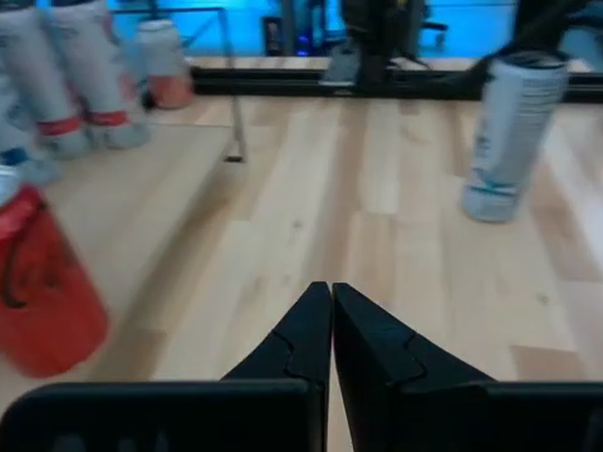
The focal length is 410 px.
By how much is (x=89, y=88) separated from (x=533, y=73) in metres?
0.421

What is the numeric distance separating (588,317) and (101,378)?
1.257 ft

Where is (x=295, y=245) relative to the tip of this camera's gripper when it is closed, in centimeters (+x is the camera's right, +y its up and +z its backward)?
(-1.3, 0.1, -29.7)

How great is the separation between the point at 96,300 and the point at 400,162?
38.8 cm

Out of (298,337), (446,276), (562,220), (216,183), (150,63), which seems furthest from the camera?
(150,63)

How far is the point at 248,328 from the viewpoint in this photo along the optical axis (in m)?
0.331

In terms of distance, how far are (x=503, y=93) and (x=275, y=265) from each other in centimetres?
24.5

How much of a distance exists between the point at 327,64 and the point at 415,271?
0.534 meters

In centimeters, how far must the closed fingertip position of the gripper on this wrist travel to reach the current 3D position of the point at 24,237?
16.9

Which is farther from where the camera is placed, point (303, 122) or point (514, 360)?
point (303, 122)

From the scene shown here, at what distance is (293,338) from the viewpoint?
0.072m

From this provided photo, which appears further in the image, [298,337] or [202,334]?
[202,334]

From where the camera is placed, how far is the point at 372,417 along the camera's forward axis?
69 mm

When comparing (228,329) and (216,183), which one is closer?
(228,329)

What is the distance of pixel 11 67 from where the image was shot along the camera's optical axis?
1.294 feet

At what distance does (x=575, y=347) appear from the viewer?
1.004ft

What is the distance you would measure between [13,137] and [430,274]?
402mm

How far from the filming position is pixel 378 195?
467mm

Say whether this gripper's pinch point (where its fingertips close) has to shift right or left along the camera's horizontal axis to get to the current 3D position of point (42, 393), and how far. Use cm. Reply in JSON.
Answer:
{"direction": "left", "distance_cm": 3.0}

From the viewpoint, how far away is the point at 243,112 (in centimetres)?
65.4

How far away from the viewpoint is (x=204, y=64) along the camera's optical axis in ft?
2.585

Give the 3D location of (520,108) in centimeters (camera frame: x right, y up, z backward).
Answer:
(18.0, 9.7, -33.8)

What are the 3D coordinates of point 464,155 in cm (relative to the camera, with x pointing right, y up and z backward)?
(20.7, 9.1, -52.5)

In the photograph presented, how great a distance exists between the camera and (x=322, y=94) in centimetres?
68.6

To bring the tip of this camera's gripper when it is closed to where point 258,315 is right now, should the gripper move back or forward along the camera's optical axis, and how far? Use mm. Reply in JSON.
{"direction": "forward", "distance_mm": 231}

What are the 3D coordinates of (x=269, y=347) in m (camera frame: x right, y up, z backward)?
(-0.006, -0.021, -0.069)

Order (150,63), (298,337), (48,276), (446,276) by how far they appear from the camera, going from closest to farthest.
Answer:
(298,337) → (48,276) → (446,276) → (150,63)
